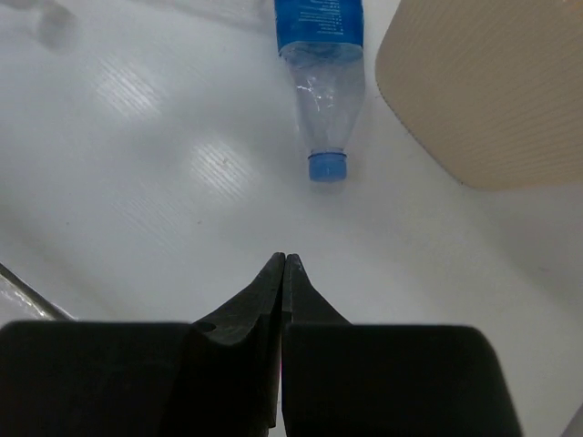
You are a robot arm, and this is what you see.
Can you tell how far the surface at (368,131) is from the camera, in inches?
14
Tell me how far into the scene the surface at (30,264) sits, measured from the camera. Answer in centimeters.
31
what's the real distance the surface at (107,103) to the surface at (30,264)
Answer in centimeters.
16
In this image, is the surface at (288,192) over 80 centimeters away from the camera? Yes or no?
No
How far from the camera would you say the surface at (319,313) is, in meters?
0.08
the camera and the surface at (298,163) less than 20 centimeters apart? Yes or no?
No
